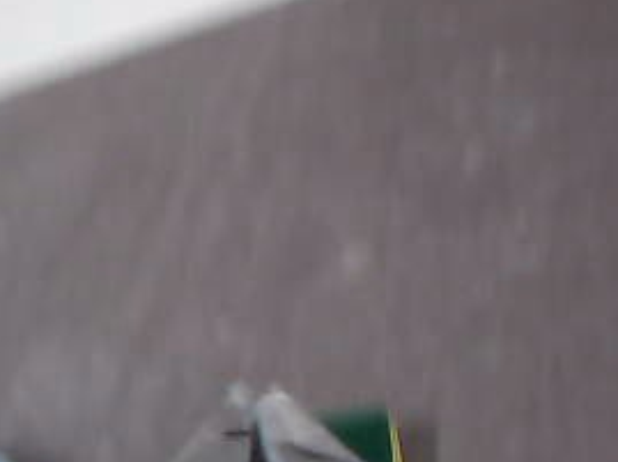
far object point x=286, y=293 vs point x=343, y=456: point x=286, y=293
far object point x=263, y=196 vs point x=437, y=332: point x=263, y=196
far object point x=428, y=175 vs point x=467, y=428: point x=428, y=175
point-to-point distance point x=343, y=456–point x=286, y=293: 41.1 centimetres
